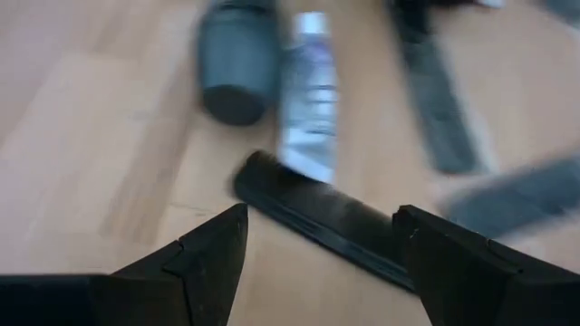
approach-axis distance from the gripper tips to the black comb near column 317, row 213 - 3.4 centimeters
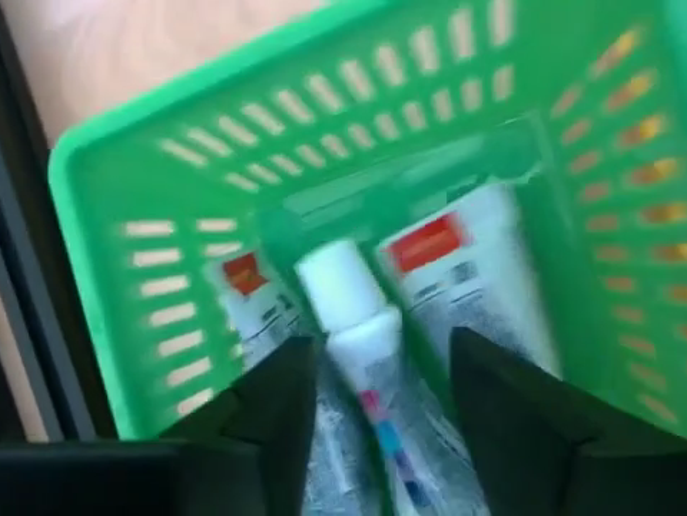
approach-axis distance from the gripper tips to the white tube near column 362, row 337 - 0.7 centimeters
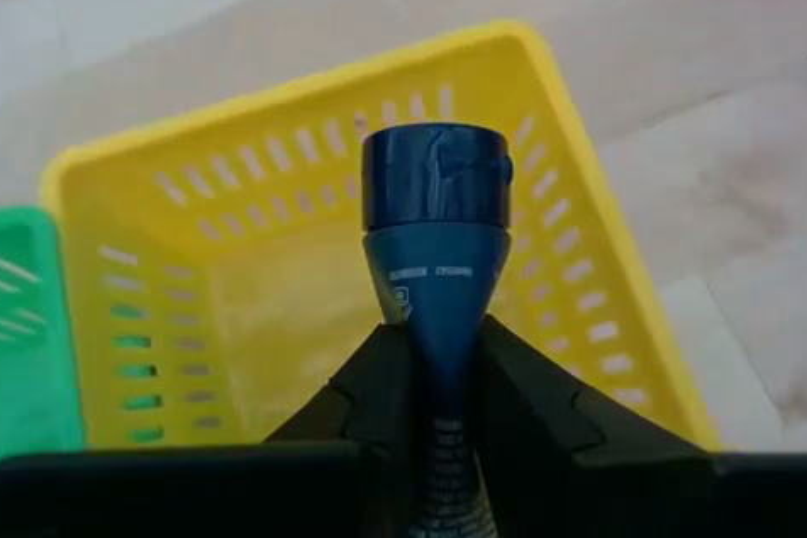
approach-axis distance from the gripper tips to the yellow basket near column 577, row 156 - 1.3 centimeters
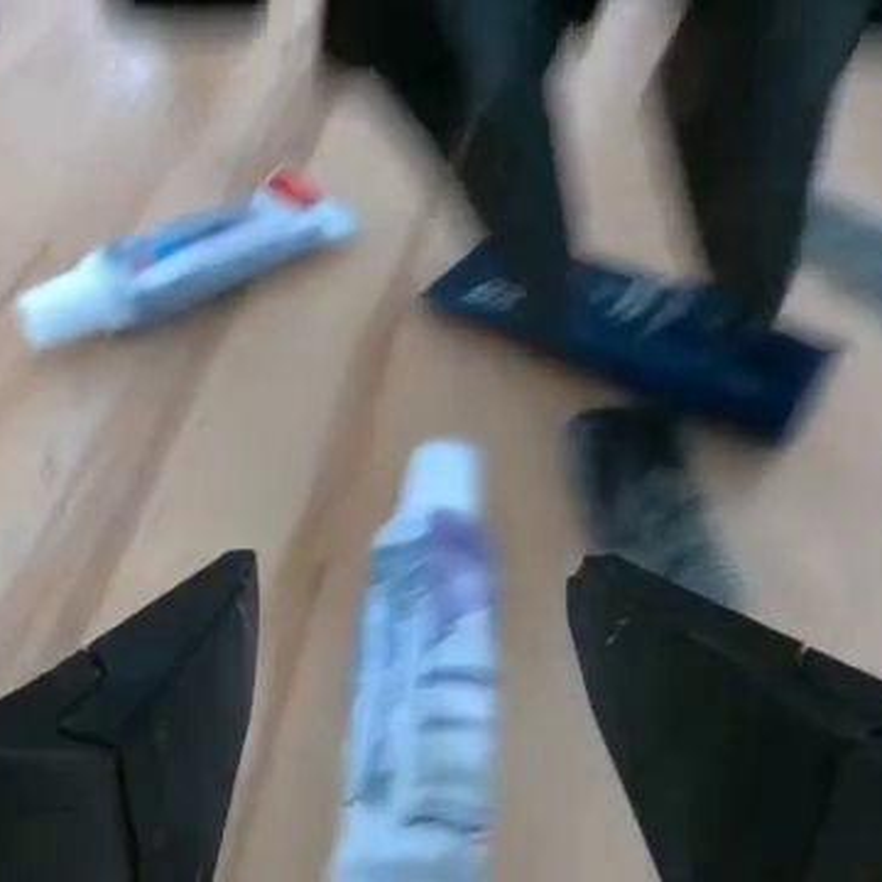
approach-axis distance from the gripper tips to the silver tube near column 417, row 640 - 2.9 centimeters
